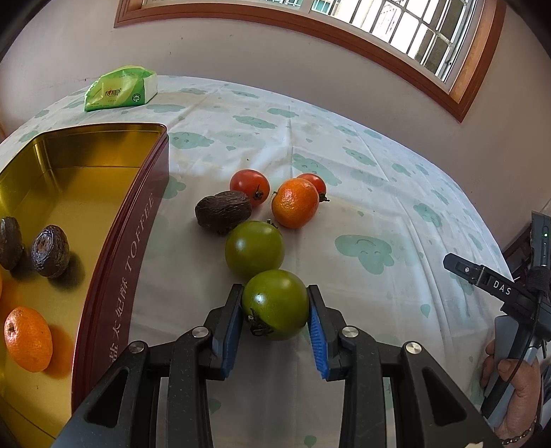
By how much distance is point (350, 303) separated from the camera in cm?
14.6

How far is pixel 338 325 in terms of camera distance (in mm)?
78

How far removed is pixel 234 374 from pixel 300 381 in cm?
3.8

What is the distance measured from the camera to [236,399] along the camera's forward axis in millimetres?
85

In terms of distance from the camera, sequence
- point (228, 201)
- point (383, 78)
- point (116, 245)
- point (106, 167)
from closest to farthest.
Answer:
1. point (116, 245)
2. point (228, 201)
3. point (106, 167)
4. point (383, 78)

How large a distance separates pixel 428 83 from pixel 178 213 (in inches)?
37.48

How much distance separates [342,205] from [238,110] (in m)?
0.261

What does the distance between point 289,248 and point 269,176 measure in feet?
0.297

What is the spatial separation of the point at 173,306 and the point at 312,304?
8.0 centimetres

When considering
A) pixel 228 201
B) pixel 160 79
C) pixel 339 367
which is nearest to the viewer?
pixel 339 367

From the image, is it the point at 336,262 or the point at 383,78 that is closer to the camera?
the point at 336,262

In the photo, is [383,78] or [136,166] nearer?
[136,166]

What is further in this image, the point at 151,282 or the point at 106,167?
the point at 106,167

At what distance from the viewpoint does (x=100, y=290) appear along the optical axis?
0.063 metres

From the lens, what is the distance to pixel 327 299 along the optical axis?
14.4cm

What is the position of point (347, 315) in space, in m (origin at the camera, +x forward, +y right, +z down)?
(0.138, 0.051, 0.064)

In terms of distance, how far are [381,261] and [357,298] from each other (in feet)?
0.185

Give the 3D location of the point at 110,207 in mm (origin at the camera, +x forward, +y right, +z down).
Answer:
(141, -136, -16)

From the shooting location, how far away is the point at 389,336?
13.4 cm

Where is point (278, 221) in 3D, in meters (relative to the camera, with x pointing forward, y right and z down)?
(0.173, 0.002, -0.002)

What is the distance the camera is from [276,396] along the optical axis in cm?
9.1

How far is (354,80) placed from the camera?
628 mm

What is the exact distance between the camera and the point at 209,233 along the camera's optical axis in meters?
0.154
